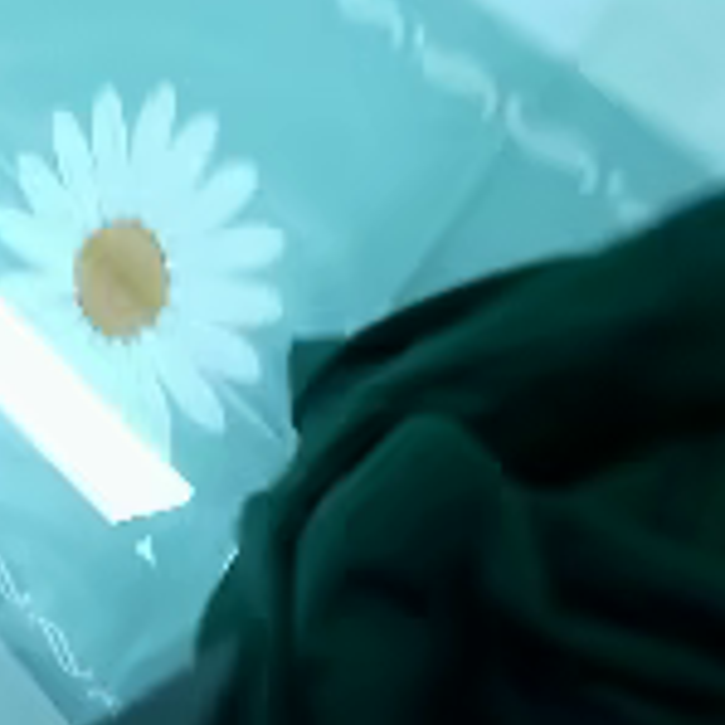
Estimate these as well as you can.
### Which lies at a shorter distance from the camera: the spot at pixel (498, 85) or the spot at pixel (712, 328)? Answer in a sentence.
I'd say the spot at pixel (712, 328).

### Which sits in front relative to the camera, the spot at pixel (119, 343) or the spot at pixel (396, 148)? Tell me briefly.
Looks like the spot at pixel (396, 148).

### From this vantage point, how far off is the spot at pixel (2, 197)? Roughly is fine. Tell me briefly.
Depth: 41 cm.

